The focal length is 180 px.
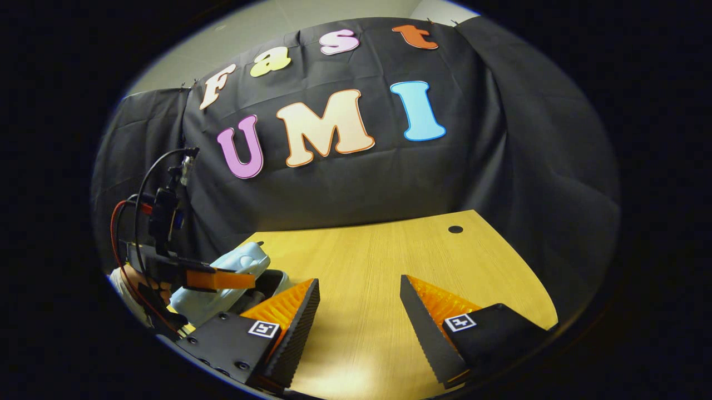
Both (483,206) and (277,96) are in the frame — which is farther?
(483,206)

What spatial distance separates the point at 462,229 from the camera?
0.619 meters

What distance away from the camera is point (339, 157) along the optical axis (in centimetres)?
69.7

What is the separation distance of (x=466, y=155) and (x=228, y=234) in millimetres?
1384

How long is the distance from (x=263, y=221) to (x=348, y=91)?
32.06 inches

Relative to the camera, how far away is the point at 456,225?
2.130 ft

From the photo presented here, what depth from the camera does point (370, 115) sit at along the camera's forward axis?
64.5 cm

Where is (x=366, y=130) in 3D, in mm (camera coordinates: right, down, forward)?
(40, -342, 664)

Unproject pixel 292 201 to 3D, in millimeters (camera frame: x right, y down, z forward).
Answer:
(-289, -17, 768)

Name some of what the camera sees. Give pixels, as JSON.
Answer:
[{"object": "suitcase", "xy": [241, 261]}]

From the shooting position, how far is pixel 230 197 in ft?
2.545

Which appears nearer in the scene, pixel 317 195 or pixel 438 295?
pixel 438 295

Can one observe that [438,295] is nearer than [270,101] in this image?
Yes

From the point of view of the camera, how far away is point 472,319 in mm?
61

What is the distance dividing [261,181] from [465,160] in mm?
957

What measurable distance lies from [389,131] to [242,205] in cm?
82.0

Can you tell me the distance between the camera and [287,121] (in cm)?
64.5

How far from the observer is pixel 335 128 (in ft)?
2.173
